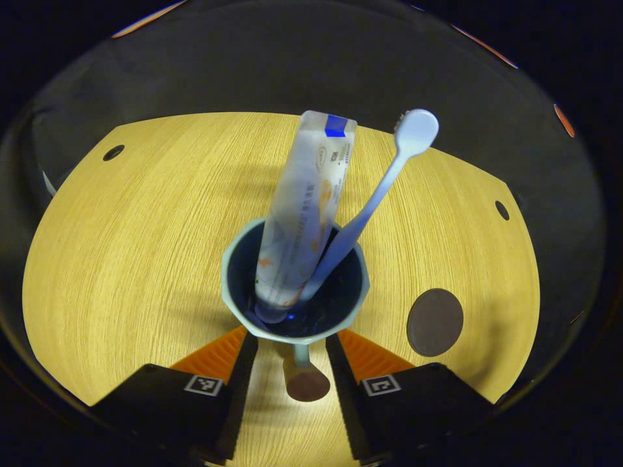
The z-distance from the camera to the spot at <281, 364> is 17.1 cm.
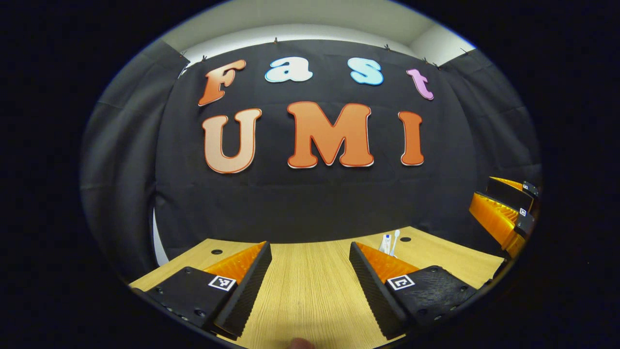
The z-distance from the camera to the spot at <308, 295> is 31.7 cm.
